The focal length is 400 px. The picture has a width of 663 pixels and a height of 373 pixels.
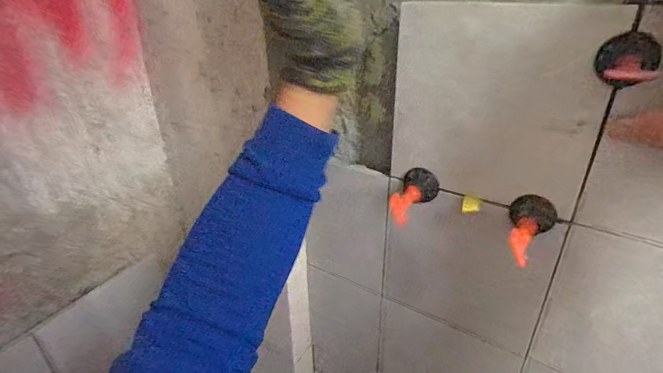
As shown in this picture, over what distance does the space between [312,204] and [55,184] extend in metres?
0.272

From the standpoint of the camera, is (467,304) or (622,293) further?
(467,304)

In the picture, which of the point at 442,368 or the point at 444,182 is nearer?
the point at 444,182

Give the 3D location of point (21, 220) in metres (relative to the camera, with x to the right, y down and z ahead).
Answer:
(-0.303, 0.033, 0.387)

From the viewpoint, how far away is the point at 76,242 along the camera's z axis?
0.441 metres

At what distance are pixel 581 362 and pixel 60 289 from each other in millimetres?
518

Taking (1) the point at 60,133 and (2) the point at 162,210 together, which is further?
(2) the point at 162,210

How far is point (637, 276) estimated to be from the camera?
0.288 metres

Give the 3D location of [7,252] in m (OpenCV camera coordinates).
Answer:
(-0.315, 0.064, 0.385)

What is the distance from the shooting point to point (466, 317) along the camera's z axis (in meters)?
0.387

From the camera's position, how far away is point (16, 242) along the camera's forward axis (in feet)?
1.278

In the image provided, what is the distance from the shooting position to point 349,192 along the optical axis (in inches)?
16.12

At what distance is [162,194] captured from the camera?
500 mm

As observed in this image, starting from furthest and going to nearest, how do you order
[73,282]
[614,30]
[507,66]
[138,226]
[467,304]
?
1. [138,226]
2. [73,282]
3. [467,304]
4. [507,66]
5. [614,30]

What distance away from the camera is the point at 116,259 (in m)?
0.475

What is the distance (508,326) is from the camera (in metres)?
0.366

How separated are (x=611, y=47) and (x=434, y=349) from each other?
13.31 inches

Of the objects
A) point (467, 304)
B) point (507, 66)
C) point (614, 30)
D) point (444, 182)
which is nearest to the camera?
point (614, 30)

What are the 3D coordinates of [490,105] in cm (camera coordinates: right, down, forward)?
(11.9, -6.0, 29.5)

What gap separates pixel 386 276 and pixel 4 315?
1.263ft

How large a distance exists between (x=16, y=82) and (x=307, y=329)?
1.405 feet

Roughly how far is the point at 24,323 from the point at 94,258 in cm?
8.7

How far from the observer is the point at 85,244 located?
1.471 ft
